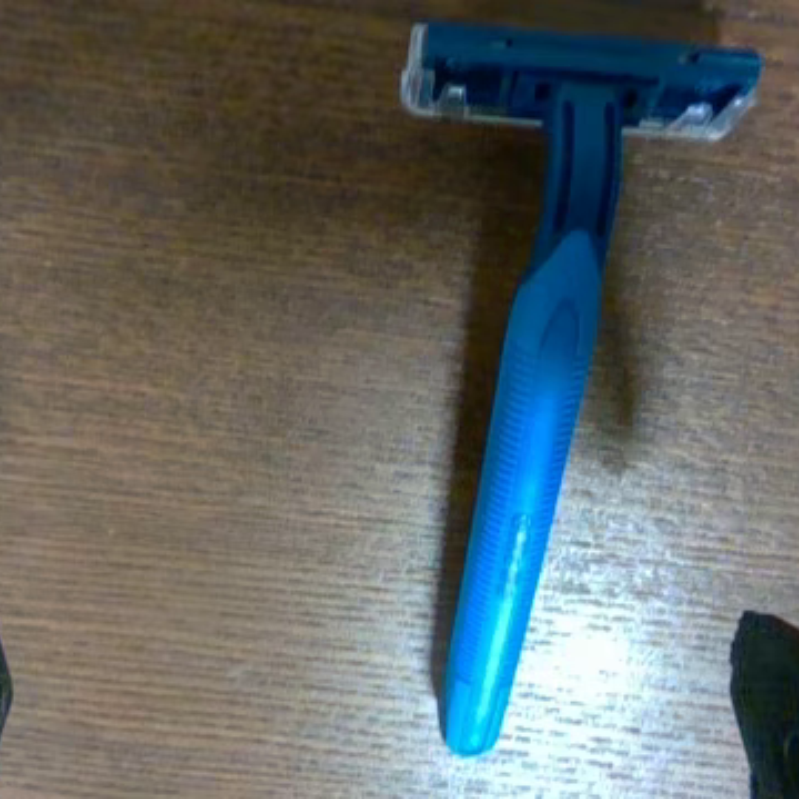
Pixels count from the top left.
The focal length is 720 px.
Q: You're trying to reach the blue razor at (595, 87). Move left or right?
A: right
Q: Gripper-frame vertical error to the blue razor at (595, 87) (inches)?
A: up: 2.7in
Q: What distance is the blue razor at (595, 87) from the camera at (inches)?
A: roughly 3.4in
